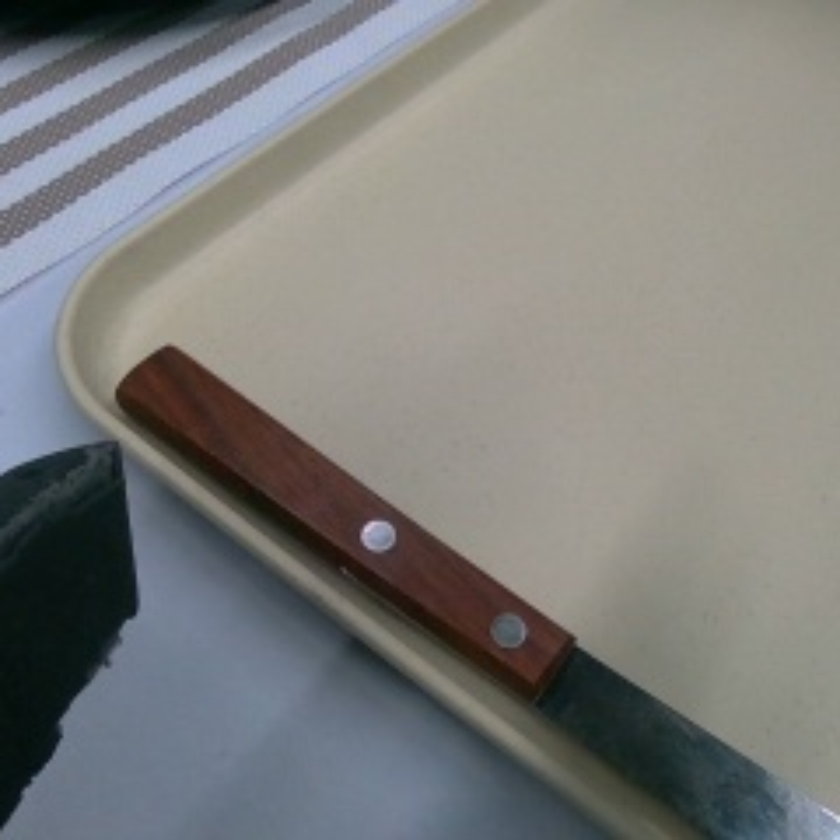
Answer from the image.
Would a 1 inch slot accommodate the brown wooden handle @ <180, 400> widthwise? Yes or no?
yes
